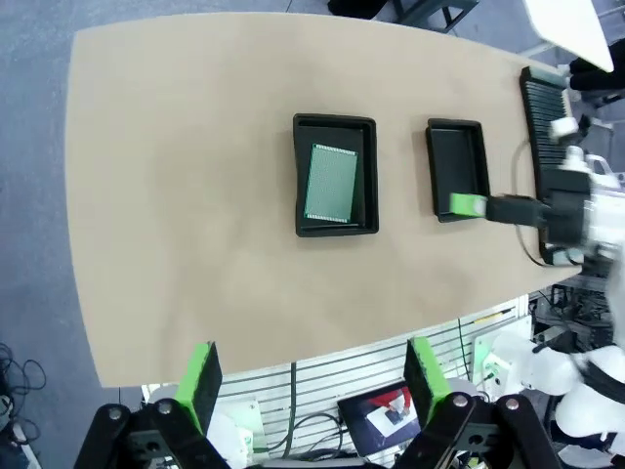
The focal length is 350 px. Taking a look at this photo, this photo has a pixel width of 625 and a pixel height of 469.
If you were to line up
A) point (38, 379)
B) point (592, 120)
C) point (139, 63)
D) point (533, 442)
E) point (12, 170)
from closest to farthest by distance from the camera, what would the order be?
point (533, 442), point (139, 63), point (12, 170), point (38, 379), point (592, 120)

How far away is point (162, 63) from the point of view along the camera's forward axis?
47.2 cm

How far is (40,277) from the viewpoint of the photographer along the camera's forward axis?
113.6cm

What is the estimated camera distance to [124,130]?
463 millimetres

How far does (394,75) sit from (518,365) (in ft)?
2.531

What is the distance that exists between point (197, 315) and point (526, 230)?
725 millimetres

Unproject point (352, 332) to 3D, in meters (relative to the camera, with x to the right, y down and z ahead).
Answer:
(0.068, 0.162, 0.596)

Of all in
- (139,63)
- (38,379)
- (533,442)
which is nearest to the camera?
(533,442)

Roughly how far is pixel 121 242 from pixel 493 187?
2.343ft

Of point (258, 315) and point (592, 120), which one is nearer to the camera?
point (258, 315)

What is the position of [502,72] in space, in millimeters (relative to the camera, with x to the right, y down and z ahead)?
(448, -393, 682)

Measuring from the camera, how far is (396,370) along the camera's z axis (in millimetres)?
788

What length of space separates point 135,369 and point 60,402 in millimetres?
1224

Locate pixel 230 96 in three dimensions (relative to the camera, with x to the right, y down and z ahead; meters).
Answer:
(-0.128, -0.224, 0.510)

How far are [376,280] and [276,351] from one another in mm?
209

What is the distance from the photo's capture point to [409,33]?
0.602 m

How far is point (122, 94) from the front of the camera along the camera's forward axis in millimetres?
456

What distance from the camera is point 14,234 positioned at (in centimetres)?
108.6

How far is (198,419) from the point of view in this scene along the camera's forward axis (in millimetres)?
107

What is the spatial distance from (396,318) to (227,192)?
37.1cm

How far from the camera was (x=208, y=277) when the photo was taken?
0.518 meters

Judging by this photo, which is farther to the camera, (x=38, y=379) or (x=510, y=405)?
(x=38, y=379)

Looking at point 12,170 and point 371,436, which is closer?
point 371,436
